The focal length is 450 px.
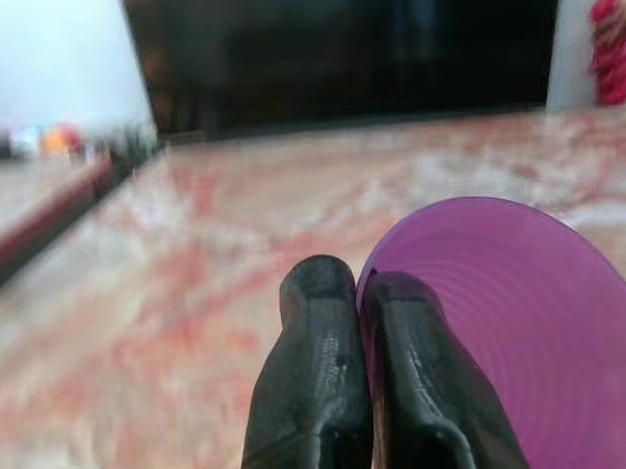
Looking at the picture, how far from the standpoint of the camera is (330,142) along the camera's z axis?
0.784 meters

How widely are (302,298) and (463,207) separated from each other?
2.11 inches

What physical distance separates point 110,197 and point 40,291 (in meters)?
0.228

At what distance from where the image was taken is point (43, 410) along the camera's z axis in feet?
0.894

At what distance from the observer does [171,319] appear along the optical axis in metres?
0.340

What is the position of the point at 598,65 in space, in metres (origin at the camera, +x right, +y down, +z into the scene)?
(0.685, -0.405, 1.057)

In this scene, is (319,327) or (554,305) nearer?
(319,327)

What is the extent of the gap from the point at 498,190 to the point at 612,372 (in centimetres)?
40.0

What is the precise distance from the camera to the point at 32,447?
249mm

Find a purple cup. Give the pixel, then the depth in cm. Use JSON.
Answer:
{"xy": [533, 335], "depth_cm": 12.2}

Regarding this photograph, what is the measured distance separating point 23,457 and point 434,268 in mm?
253

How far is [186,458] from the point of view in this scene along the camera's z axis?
23.2 centimetres

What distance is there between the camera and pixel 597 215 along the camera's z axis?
1.338ft

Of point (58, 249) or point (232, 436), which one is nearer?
point (232, 436)

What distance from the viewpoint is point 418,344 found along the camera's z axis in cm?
6.8

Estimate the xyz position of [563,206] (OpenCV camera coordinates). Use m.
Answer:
(0.243, -0.027, 0.429)

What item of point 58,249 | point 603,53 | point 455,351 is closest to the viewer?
point 455,351

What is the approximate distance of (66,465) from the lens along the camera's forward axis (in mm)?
236
